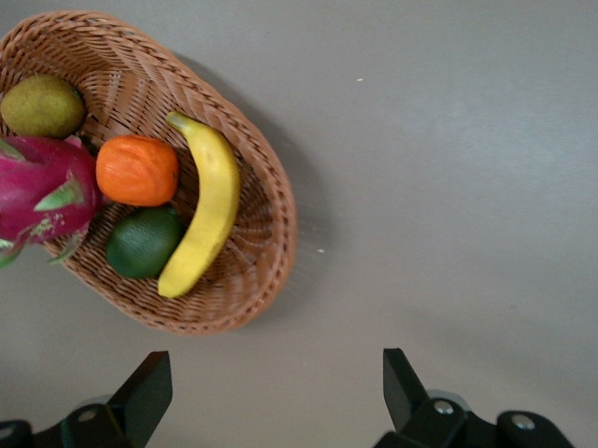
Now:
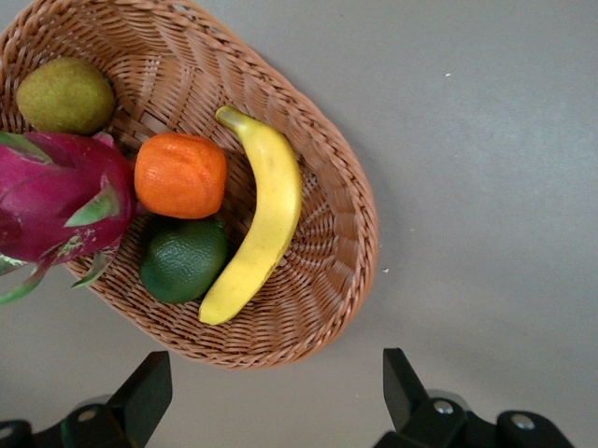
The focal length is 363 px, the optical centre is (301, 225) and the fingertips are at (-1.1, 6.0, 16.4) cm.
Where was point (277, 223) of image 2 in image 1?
[216, 208]
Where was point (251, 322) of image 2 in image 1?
[206, 296]
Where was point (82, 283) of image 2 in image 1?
[56, 260]
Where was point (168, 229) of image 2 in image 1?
[129, 215]
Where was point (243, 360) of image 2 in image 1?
[194, 327]
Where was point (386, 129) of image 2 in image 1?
[311, 127]
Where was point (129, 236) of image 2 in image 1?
[102, 224]
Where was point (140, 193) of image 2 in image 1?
[101, 185]
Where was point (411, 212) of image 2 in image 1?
[338, 199]
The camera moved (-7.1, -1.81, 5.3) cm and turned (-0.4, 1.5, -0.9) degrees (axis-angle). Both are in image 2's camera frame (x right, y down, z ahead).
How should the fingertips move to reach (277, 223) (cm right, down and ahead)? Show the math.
Same point in image 1: (216, 208)
Lens distortion: small
Without the rotation = (216, 208) rotated by (0.4, -1.5, 0.9) degrees = (206, 204)
Parallax in x = 206 - 277 = -71 px
Pixels from centre = 206 - 301 = -95 px
Depth = (focal length · move right - pixels from centre · move ahead) / parallax = (363 · (-7.1) - (-95) · 5.3) / (-71) = (-2577.3 - (-503.5)) / (-71) = -2073.8 / (-71) = 29.2 cm
Right of the camera = (x - centre x) · depth / focal length = (277 - 301) · 29.2 / 363 = -1.9 cm
Down from the camera = (y - centre y) · depth / focal length = (223 - 225) · 29.2 / 363 = -0.2 cm
From the fingertips = (right, down, depth) - fingertips = (-1.9, -0.2, 29.2) - (-1.1, 6.0, 16.4) = (-0.8, -6.2, 12.8) cm
Would closing now pinch that exact spot? no
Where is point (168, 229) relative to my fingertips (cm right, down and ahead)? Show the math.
Same point in image 1: (129, 215)
Lens distortion: small
Without the rotation = (129, 215) rotated by (0.4, -1.5, 0.9) degrees = (117, 210)
Parallax in x = 117 - 168 = -51 px
Pixels from centre = 117 - 301 = -184 px
Depth = (focal length · move right - pixels from centre · move ahead) / parallax = (363 · (-7.1) - (-184) · 5.3) / (-51) = (-2577.3 - (-975.2)) / (-51) = -1602.1 / (-51) = 31.4 cm
Right of the camera = (x - centre x) · depth / focal length = (168 - 301) · 31.4 / 363 = -11.5 cm
Down from the camera = (y - centre y) · depth / focal length = (229 - 225) · 31.4 / 363 = 0.3 cm
From the fingertips = (right, down, depth) - fingertips = (-11.5, 0.3, 31.4) - (-1.1, 6.0, 16.4) = (-10.4, -5.7, 15.0) cm
Would closing now pinch that exact spot? no
